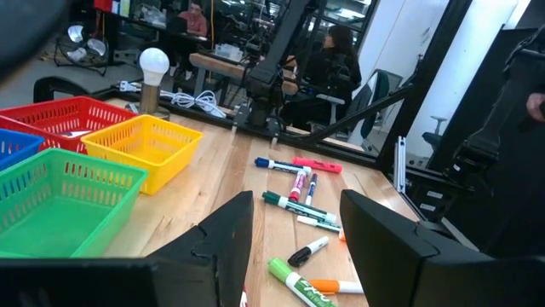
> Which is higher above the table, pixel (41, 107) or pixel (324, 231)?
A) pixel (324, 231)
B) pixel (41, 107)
B
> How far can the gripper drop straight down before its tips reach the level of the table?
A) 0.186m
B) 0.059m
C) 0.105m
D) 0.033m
A
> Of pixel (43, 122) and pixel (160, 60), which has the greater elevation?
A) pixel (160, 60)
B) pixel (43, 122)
A
